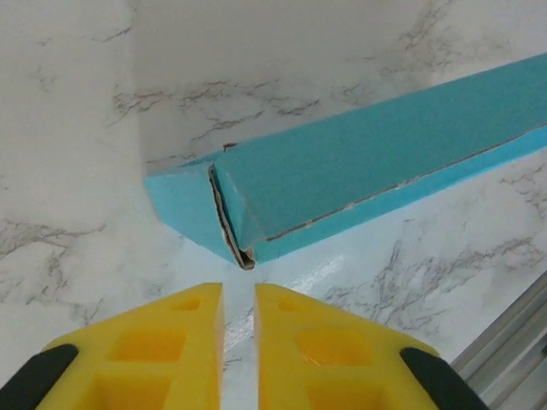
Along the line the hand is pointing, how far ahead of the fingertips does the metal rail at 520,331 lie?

approx. 15.0 centimetres

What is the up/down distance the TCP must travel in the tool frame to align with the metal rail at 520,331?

down: 18.6 centimetres

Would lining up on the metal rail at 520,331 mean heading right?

yes

